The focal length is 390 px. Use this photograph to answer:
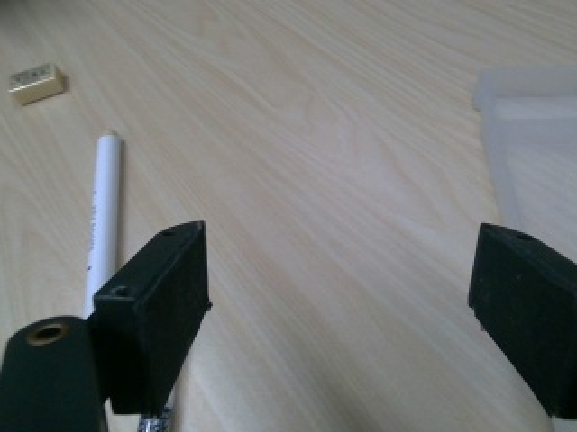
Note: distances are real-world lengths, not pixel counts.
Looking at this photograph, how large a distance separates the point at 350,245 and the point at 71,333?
14.4cm

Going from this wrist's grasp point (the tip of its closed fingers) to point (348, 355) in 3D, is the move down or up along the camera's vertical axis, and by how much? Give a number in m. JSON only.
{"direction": "down", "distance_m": 0.052}

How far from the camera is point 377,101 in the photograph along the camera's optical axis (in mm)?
245

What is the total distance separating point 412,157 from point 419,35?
0.386 feet

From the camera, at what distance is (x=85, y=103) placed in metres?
0.280

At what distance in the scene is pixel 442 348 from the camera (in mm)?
159

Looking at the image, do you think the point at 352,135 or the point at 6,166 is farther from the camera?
the point at 6,166

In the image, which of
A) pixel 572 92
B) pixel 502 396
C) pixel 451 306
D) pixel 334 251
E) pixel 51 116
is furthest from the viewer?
pixel 51 116

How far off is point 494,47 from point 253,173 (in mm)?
187

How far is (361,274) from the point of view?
18.2cm

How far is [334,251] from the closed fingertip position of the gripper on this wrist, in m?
0.080

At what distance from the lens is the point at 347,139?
0.755 feet

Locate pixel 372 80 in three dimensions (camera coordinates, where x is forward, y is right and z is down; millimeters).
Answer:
(257, 56, -90)

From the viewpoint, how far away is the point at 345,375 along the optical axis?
15.8 cm

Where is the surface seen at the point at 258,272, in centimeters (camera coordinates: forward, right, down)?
(18.9, -1.4, 2.7)

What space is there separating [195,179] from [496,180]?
0.164 meters

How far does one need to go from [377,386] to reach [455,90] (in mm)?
185

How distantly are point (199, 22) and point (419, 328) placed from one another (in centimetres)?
29.0

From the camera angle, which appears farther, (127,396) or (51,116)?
(51,116)

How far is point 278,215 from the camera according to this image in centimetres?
20.6

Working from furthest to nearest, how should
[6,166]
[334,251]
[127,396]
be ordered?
[6,166] → [334,251] → [127,396]

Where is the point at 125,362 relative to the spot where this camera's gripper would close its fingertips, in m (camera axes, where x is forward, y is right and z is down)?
(-0.044, -0.040, 0.019)

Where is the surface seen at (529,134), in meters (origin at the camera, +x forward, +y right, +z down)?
(0.208, 0.131, -0.045)

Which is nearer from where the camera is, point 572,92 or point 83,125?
point 572,92

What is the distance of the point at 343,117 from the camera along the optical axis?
241 mm

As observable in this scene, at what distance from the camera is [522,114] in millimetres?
224

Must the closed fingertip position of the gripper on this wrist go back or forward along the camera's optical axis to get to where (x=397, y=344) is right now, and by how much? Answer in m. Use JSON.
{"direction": "forward", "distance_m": 0.050}
